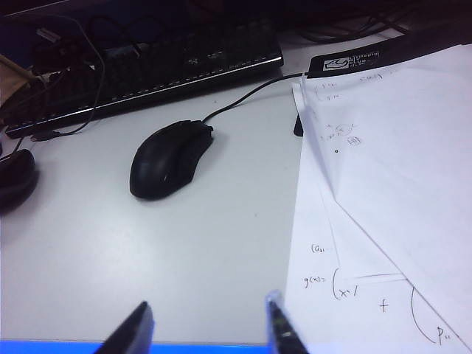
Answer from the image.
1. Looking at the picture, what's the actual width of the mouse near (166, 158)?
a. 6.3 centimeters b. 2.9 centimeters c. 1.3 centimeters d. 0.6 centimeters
a
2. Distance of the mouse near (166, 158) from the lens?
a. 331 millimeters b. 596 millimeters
a
